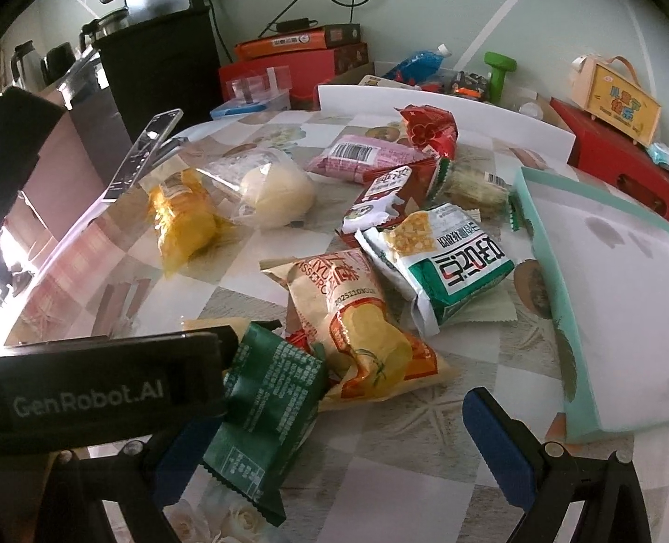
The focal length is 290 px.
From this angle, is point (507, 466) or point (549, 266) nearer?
point (507, 466)

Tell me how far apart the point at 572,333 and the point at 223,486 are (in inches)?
7.79

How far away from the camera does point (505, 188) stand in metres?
0.21

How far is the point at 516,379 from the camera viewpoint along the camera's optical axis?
0.413 feet

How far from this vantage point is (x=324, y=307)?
0.426ft

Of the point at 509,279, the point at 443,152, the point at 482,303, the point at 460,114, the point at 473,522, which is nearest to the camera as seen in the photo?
the point at 473,522

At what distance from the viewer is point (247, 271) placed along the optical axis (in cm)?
19.4

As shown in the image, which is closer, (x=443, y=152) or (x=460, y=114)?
(x=443, y=152)

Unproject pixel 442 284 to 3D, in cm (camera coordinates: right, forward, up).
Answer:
(4.9, 12.5, -0.5)

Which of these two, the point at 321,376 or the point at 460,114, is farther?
the point at 460,114

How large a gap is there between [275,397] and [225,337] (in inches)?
1.34

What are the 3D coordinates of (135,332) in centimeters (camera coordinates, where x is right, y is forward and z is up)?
(-14.6, 17.1, -4.0)

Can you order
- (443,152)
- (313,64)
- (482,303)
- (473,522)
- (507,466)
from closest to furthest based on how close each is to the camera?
(507,466)
(473,522)
(482,303)
(443,152)
(313,64)

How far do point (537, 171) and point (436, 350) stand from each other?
8.09 inches

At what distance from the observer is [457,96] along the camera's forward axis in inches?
17.39

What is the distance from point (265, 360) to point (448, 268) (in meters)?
0.09

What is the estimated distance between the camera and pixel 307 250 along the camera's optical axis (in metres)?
0.20

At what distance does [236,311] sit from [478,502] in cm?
17.4

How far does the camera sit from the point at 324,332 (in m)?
0.12

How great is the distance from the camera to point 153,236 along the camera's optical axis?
0.24m

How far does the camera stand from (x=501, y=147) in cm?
29.3

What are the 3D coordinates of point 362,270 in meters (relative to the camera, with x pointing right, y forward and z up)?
(0.014, 0.140, 0.000)

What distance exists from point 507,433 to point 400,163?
201 mm
